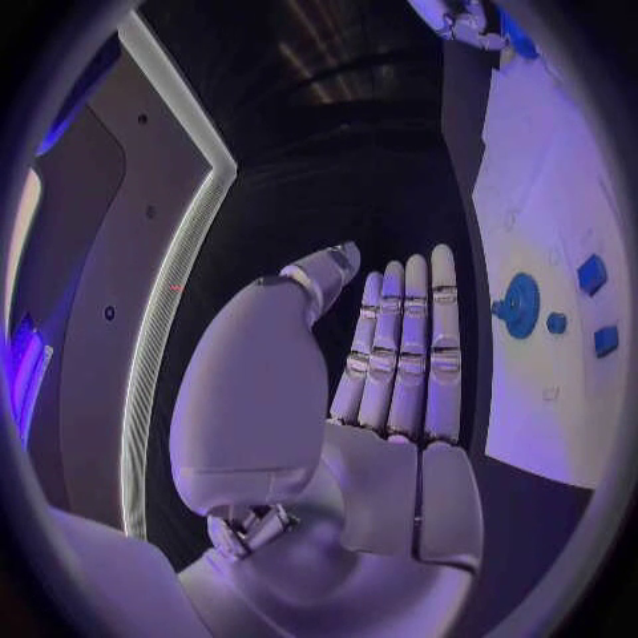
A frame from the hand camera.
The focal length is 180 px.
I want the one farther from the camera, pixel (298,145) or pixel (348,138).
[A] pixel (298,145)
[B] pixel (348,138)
A
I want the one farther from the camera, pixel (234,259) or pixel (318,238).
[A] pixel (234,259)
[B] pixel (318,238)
A
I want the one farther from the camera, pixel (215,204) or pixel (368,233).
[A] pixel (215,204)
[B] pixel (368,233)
A
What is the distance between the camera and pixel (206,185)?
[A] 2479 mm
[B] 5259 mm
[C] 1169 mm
C
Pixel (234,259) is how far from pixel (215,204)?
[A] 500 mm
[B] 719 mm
B
